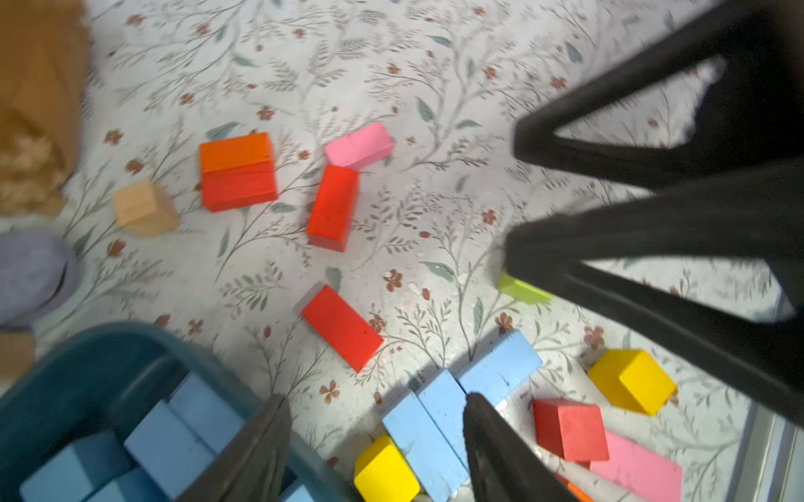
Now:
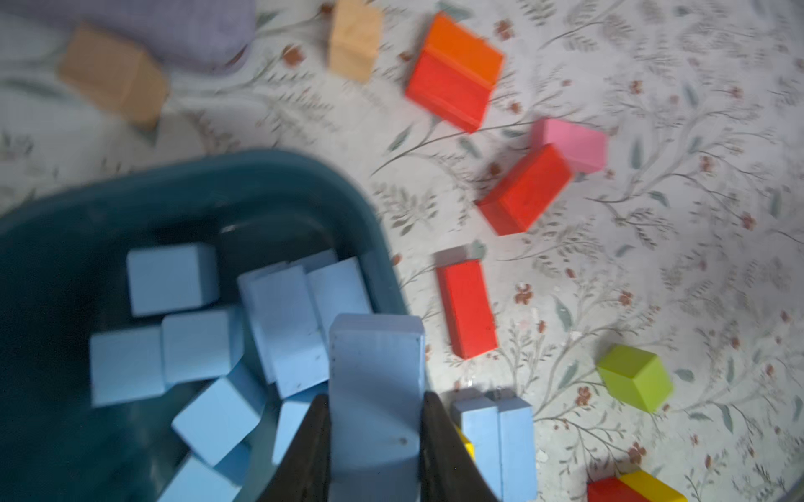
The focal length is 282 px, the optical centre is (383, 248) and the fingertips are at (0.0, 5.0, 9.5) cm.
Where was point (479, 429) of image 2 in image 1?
[409, 424]
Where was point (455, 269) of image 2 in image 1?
[313, 306]
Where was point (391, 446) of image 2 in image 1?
out of view
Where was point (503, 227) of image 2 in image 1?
[336, 246]
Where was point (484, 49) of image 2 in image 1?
[248, 141]
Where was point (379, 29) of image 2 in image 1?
[158, 190]
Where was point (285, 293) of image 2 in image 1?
[158, 431]
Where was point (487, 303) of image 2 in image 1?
[357, 313]
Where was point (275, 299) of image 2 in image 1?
[152, 442]
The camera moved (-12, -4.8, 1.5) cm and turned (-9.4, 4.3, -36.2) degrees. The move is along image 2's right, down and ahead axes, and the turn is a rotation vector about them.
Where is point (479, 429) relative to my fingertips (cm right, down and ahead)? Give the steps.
In image 1: (409, 424)
Lens distortion: small
With the camera's turn undone = (409, 424) rotated by (9.4, -4.3, 36.2) degrees = (300, 346)
Parallax in x = 300 - 479 = -179 px
Pixels from centre = 300 - 383 = -83 px
Depth = (focal length * move right - pixels from centre * move ahead) / parallax = (282 * (-12) - (-83) * 1.5) / (-179) = (-3384 - (-124.5)) / (-179) = -3259.5 / (-179) = 18.2 cm
Right of the camera: about 6.2 cm
Down from the camera: about 11.0 cm
From the fingertips = (right, down, depth) - fingertips = (6.2, 11.0, 18.2) - (0.0, 5.0, 9.5) = (6.2, 6.0, 8.7) cm
Between the fingers? no
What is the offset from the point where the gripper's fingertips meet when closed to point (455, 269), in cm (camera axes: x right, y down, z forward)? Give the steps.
In image 1: (313, 306)
Lens distortion: small
With the camera's turn undone = (313, 306) rotated by (9.4, -4.3, 36.2) degrees = (285, 203)
Parallax in x = 285 - 455 = -170 px
Pixels from centre = 285 - 383 = -98 px
Depth = (focal length * move right - pixels from centre * move ahead) / parallax = (282 * (-12) - (-98) * 1.5) / (-170) = (-3384 - (-147)) / (-170) = -3237 / (-170) = 19.0 cm
Right of the camera = (x - centre x) * depth / focal length = (455 - 383) * 19.0 / 282 = 4.9 cm
Down from the camera = (y - centre y) * depth / focal length = (269 - 248) * 19.0 / 282 = 1.4 cm
From the fingertips = (right, down, depth) - fingertips = (4.9, 1.4, 19.0) - (0.0, 5.0, 9.5) = (4.9, -3.6, 9.5) cm
Between the fingers? no
